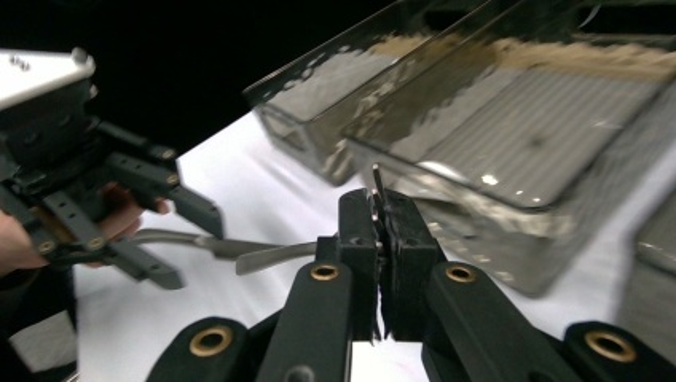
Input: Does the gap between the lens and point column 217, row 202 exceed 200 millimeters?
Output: yes
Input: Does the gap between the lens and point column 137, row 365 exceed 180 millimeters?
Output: yes
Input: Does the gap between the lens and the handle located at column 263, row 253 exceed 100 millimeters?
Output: yes
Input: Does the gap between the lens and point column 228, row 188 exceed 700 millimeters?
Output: no
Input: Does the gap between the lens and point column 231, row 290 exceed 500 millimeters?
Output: no
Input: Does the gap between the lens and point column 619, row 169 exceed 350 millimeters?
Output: no
